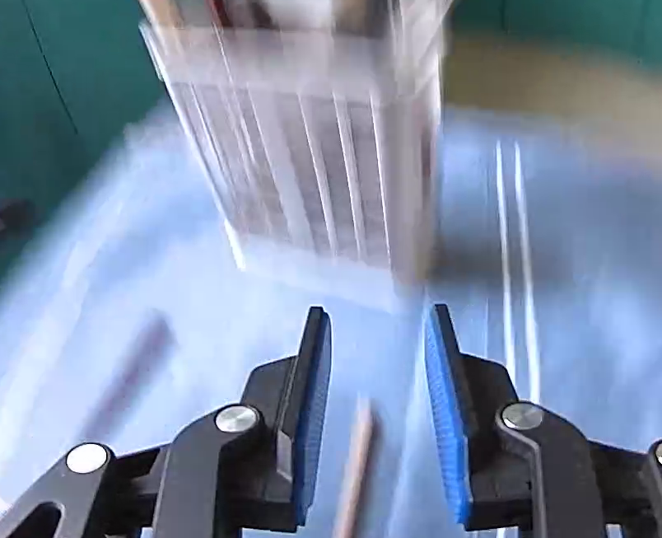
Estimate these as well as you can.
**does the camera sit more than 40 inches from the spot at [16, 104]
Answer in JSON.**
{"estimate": false}

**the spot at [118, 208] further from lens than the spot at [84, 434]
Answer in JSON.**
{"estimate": true}

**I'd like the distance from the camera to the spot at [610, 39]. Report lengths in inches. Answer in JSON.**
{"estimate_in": 47}

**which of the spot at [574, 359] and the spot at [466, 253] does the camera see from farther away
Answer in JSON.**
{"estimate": "spot at [466, 253]"}

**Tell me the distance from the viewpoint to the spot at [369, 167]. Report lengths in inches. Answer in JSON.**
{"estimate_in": 9}

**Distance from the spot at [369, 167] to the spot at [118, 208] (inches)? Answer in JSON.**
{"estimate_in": 11}

